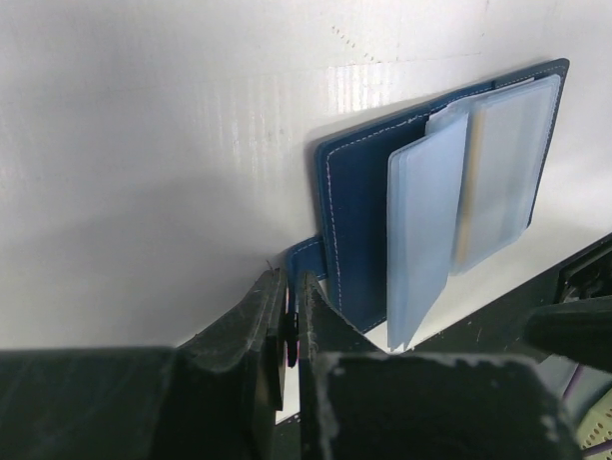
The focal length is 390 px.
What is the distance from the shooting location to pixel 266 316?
3.71 inches

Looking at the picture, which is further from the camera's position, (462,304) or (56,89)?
(462,304)

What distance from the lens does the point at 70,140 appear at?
10.1 centimetres

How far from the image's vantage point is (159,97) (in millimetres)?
108

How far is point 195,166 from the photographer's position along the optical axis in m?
0.122

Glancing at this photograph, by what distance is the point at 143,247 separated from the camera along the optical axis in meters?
0.123

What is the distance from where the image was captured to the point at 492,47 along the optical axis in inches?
6.79

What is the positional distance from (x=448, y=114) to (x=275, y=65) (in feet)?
0.257

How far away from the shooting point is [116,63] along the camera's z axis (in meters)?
0.100

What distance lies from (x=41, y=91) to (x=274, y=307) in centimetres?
7.8

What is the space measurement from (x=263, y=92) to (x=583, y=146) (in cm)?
23.7

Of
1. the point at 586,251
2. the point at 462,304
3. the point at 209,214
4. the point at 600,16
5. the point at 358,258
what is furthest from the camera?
the point at 586,251

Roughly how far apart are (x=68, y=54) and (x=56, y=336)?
0.082 m

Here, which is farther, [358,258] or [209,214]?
[358,258]

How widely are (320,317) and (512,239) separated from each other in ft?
0.639

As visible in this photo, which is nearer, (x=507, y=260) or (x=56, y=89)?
(x=56, y=89)

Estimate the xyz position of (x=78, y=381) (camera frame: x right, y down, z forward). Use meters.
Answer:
(-0.019, 0.013, 0.032)

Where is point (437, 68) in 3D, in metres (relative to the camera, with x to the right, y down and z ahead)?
(0.054, -0.066, 0.160)

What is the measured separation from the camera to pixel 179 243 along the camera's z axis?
130 mm

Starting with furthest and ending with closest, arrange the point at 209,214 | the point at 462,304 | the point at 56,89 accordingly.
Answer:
the point at 462,304
the point at 209,214
the point at 56,89

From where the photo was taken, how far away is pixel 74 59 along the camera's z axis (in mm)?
95

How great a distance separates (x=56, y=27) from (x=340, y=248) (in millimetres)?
115

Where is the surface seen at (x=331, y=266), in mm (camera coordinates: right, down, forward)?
(11, 15, 162)
